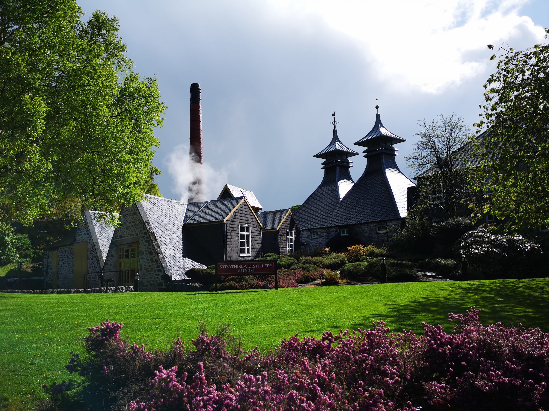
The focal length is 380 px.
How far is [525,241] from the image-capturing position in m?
18.2

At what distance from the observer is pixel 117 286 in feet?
67.2

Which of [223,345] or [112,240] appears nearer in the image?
[223,345]

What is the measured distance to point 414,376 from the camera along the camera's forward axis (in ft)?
14.3

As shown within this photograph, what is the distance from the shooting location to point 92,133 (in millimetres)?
16656

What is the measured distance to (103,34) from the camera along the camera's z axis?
19.8 metres

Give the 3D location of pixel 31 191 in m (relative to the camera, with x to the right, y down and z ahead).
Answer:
(-9.83, -0.55, 15.52)

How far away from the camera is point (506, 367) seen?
3984mm

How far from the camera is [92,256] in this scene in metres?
25.3

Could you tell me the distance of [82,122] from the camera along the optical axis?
16.7 meters

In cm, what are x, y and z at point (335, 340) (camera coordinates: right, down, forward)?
(82, 181, 514)

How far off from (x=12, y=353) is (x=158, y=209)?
680 inches

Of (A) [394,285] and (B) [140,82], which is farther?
(B) [140,82]

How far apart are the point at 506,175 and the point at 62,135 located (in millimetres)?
16529

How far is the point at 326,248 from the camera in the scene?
3134cm

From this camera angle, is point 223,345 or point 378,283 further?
point 378,283

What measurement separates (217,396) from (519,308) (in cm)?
777

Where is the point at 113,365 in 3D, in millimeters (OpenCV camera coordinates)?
(-1870, 1857, 4445)

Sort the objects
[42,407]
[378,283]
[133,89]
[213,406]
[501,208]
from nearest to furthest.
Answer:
[213,406] → [42,407] → [501,208] → [378,283] → [133,89]

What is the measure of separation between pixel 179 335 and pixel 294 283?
11.6 meters

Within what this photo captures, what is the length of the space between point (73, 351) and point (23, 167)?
1225cm

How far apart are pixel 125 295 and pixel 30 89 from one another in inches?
355

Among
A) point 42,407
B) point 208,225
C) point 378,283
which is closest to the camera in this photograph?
point 42,407
